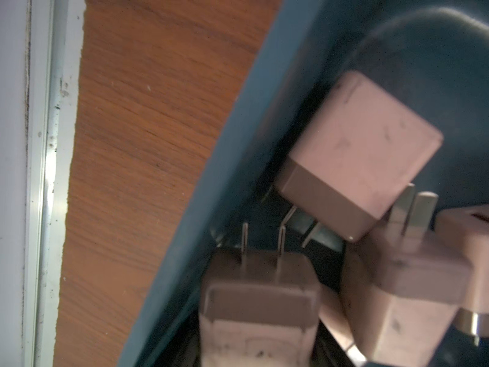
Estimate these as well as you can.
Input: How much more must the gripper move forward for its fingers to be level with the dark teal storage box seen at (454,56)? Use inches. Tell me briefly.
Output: 1.3 in in the pointing direction.
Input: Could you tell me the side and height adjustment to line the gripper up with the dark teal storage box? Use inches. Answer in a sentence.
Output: Move 3.2 in to the right and 3.8 in up.
